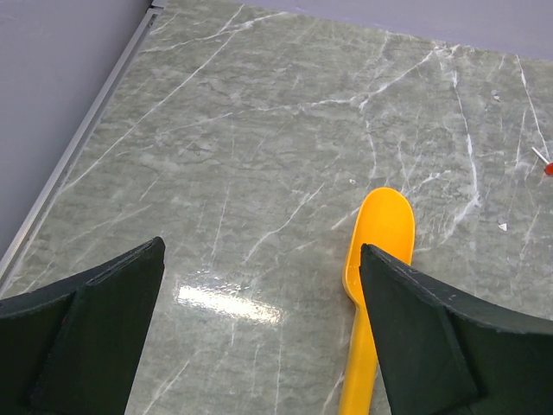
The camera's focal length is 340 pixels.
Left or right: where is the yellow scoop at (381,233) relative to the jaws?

right

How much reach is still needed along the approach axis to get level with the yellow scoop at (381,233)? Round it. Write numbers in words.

four inches

